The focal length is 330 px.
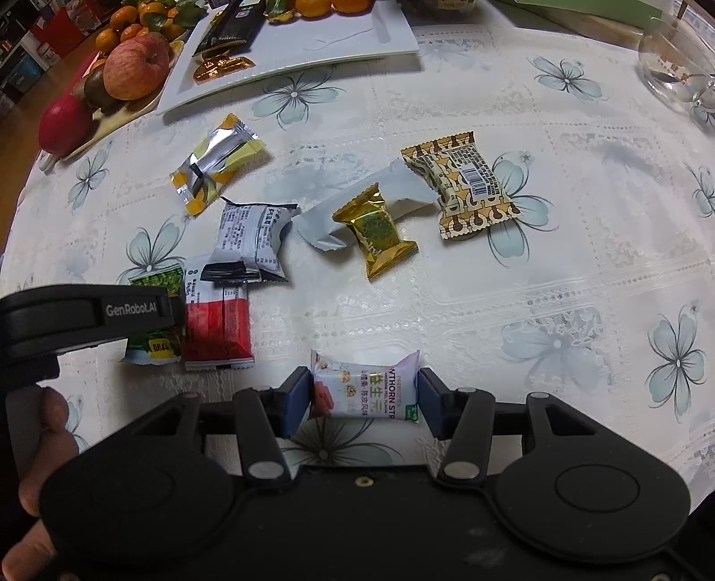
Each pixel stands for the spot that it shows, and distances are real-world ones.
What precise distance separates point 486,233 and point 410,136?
0.293 feet

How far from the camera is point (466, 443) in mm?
66

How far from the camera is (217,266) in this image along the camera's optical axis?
182mm

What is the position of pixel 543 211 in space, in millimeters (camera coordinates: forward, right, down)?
(194, 117, -54)

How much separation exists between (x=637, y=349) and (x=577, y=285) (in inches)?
2.56

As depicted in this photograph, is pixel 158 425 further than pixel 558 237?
No

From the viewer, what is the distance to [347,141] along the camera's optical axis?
221mm

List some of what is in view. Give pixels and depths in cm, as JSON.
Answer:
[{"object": "hawthorn packet", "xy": [363, 389], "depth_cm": 14.1}]

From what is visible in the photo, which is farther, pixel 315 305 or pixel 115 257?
pixel 115 257

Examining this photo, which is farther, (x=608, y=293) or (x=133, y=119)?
(x=133, y=119)

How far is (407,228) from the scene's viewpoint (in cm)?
20.0

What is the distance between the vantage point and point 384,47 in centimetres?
22.3

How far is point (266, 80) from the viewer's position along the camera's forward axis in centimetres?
25.0

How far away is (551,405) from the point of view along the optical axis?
3.11 inches

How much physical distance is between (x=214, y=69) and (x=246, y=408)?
33.1 cm

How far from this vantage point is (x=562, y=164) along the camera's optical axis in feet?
0.66

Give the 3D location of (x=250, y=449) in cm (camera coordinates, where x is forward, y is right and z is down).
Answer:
(6.2, -2.5, 3.3)

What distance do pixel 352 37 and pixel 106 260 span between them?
304 millimetres
